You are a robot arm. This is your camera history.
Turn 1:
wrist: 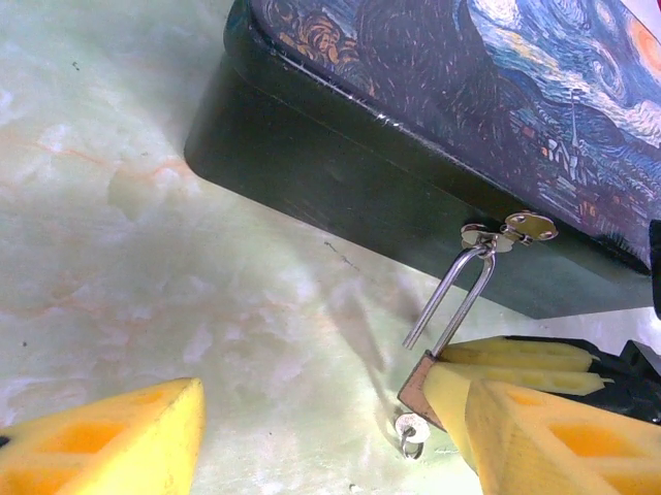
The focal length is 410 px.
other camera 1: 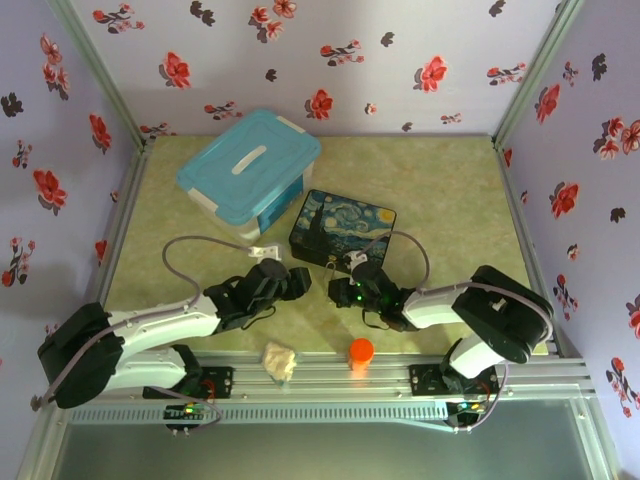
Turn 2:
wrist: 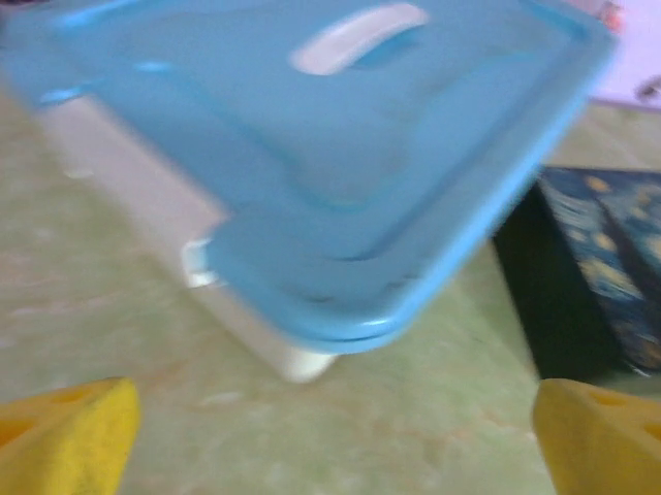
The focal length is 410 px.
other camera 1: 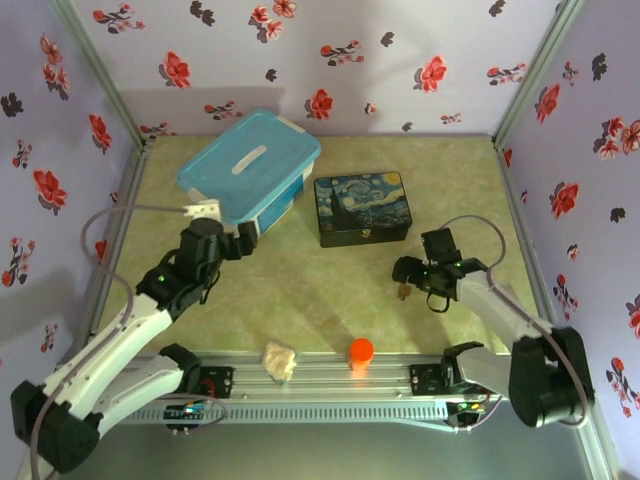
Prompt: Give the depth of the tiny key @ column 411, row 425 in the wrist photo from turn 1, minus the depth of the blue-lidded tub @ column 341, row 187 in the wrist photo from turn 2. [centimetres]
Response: 2.6 cm

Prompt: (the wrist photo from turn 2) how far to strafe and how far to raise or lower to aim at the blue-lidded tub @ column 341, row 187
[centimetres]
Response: right: 0.2 cm, up: 1.2 cm

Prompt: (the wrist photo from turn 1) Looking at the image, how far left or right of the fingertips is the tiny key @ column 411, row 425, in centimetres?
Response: right: 3.7 cm

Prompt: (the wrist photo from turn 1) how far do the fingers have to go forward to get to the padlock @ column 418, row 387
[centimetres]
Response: 6.0 cm

